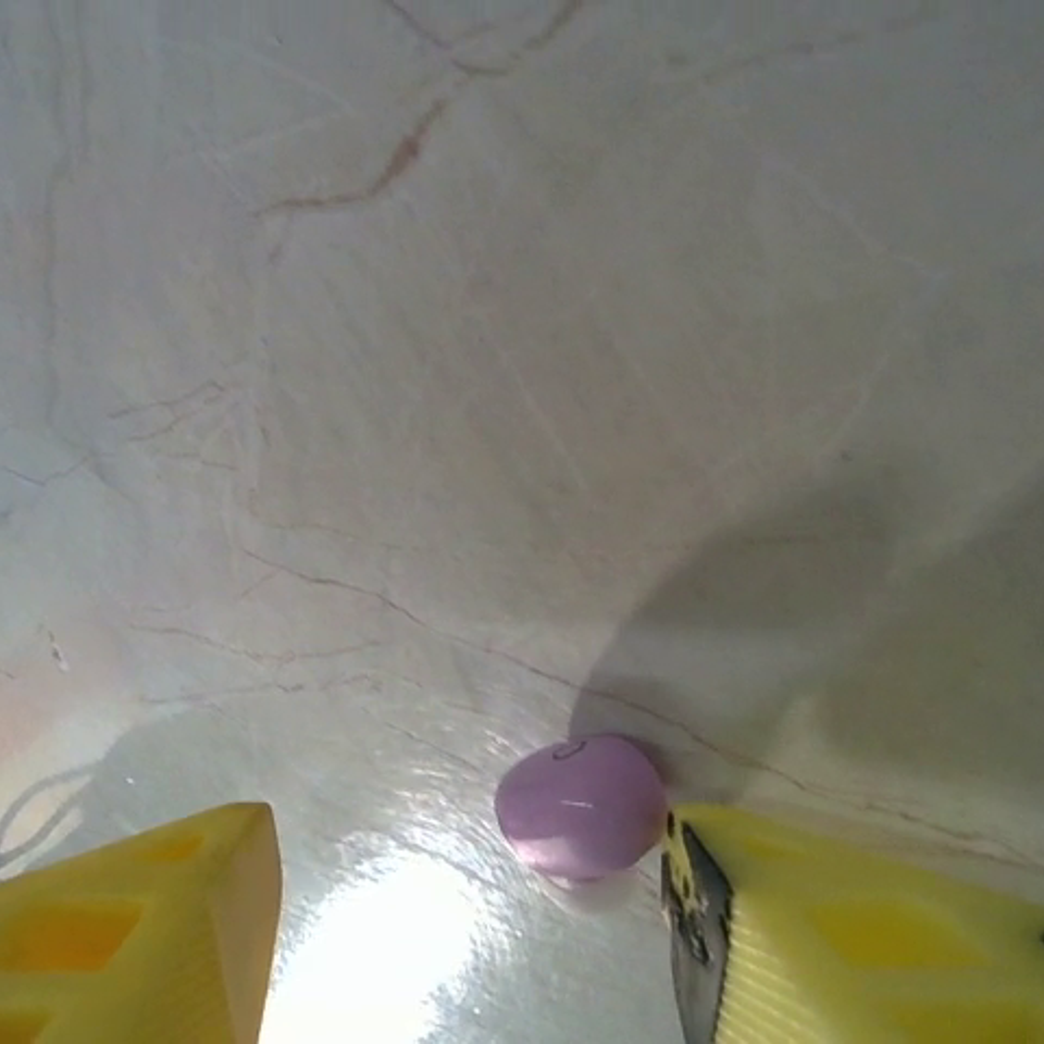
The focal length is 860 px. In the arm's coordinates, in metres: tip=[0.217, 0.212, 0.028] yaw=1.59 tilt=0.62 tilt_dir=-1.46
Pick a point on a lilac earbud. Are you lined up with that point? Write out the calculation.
Lilac earbud: at (579, 808)
Where the gripper would land if it went straight down: (518, 789)
Offset right in the image ≈ 0.008 m
Offset up in the image ≈ 0.002 m
Image right, in the arm's axes = (cos(yaw), sin(yaw)) = (cos(1.59), sin(1.59)) = (-0.019, 1.000)
Image up, in the arm's axes = (-sin(yaw), cos(yaw)) = (-1.000, -0.019)
Move = offset right · image right + offset up · image up = 0.008 · (-0.019, 1.000) + 0.002 · (-1.000, -0.019) = (-0.002, 0.008) m
Goal = tip + move = (0.217, 0.212) + (-0.002, 0.008) = (0.215, 0.220) m
Distance to move = √((-0.002)² + 0.008²) = 0.008 m
Lined up (within 0.02 m)? 0.008 < 0.02, so yes
